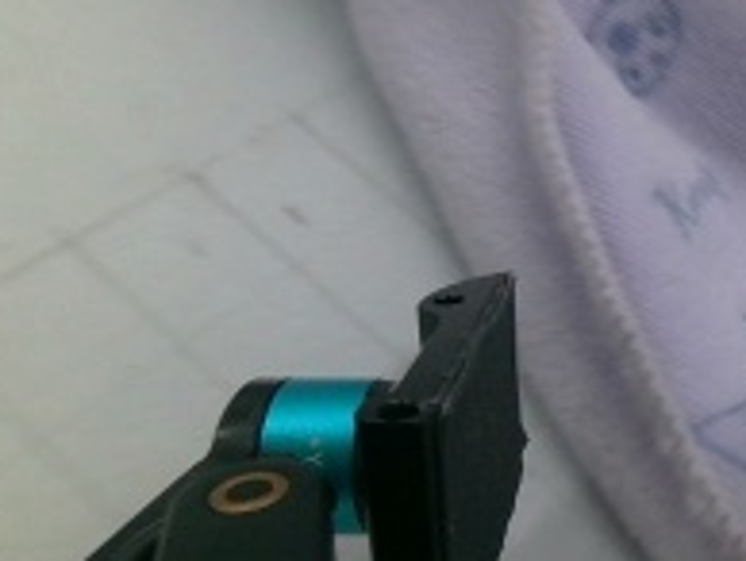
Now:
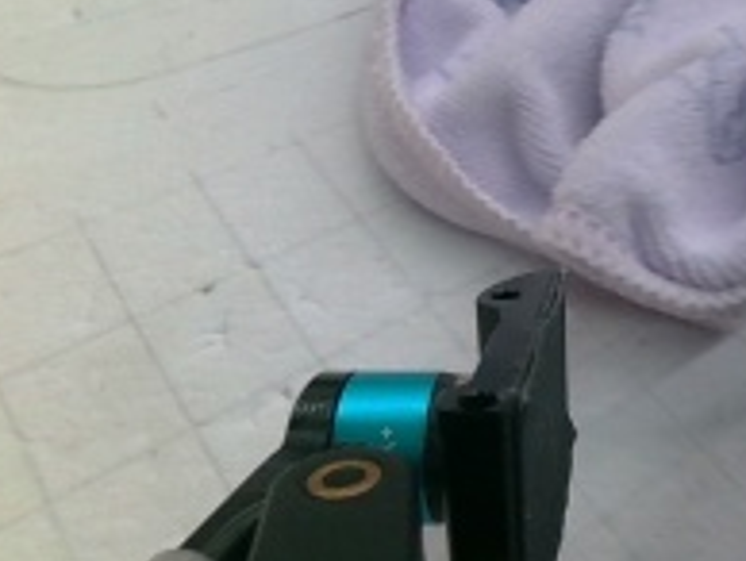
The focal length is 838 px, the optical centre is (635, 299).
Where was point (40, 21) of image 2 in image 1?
out of view
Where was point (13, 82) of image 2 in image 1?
out of view
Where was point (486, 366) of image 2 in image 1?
on the gripper
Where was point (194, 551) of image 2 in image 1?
on the gripper
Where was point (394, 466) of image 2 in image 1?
on the gripper
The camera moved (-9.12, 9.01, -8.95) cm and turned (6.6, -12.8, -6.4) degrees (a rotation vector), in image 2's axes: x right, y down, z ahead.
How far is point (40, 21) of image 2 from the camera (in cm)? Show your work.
Match in image 1: out of view, so can't triangulate
Depth by eye ≈ 17.3 cm
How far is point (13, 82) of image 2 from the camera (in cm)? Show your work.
Match in image 1: out of view, so can't triangulate
Depth by eye ≈ 16.1 cm
